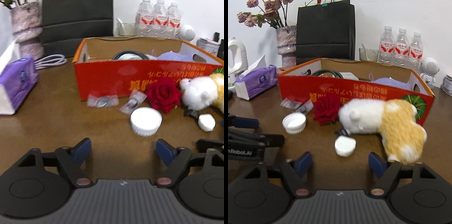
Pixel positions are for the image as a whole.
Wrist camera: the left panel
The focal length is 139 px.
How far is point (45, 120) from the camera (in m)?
0.194
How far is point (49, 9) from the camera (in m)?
0.329
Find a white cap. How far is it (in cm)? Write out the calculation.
Pixel: (145, 121)
Endpoints: (130, 114), (158, 128)
Apparent size = √((158 − 130)² + (128 − 114)²) = 31 px
True size ≈ 4.1 cm
Distance from the camera = focal length × true size / apparent size = 139 × 4.1 / 31 = 18.4 cm
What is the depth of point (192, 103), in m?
0.205
